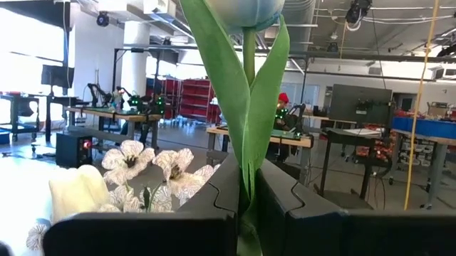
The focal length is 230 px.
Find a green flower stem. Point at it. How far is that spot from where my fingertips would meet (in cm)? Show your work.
Where the fingertips would meet: at (249, 165), depth ≈ 10.9 cm
Green flower stem: at (249, 46), depth ≈ 8.6 cm
Ahead = object depth - fingertip depth = 8.6 - 10.9 = -2.3 cm
Right of the fingertips ≈ -0.2 cm
Down from the fingertips ≈ -4.8 cm
Total distance = √(ahead² + right² + down²) = √((-2.3)² + (-0.2)² + (-4.8)²) = 5.3 cm
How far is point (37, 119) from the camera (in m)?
3.857
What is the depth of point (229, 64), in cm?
8.0
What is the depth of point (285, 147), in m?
2.752
